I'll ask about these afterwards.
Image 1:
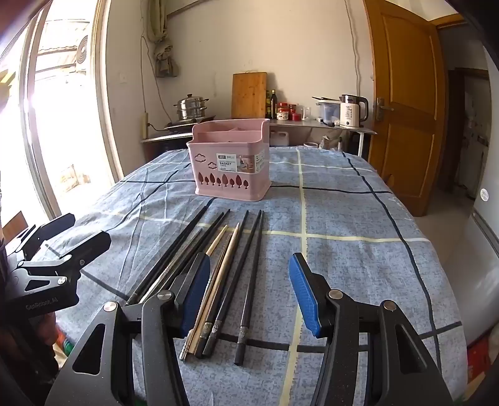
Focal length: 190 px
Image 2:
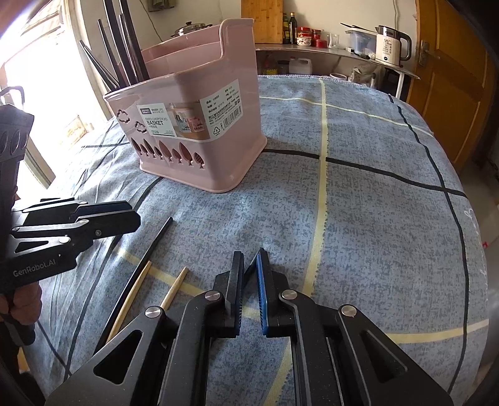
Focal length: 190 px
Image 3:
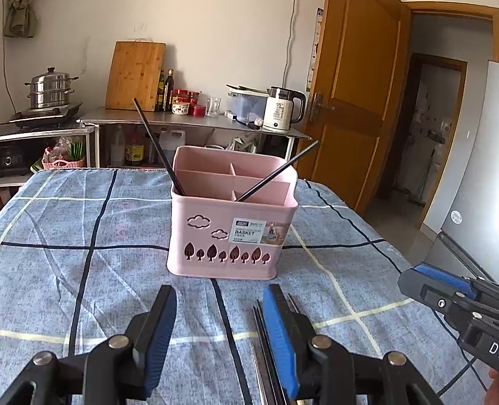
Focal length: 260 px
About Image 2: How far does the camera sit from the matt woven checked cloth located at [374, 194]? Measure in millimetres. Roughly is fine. 145 millimeters.
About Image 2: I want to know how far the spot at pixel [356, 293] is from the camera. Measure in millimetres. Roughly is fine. 101 millimeters.
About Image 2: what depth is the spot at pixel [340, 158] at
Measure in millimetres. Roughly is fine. 177 millimeters.
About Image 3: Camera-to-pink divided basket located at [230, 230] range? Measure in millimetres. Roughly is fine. 300 millimeters.
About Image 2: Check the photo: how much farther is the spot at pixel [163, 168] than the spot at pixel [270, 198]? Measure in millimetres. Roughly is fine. 33 millimeters.
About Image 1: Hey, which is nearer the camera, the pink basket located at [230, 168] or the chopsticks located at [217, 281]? The chopsticks.
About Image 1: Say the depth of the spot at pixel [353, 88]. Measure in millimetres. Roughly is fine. 1236 millimeters.
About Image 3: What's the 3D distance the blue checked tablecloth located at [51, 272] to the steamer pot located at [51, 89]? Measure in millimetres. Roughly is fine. 1212 millimeters.
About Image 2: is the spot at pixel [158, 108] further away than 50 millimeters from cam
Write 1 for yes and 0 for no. 1
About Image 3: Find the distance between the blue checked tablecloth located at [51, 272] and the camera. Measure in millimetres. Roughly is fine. 248 millimeters.
